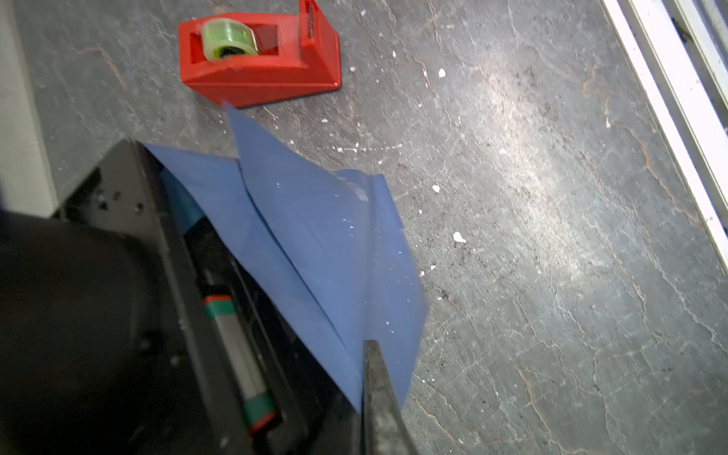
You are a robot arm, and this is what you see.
A crop window starts centred on the image; to move it farther from the red tape dispenser, should it slide right or left?
Right
If you covered the half of the photo that doesn't show the red tape dispenser, which half would stay visible, left or right?
Left
To lose sight of the tape roll as quickly as possible by panning, which way should the camera go, right or left?
Right
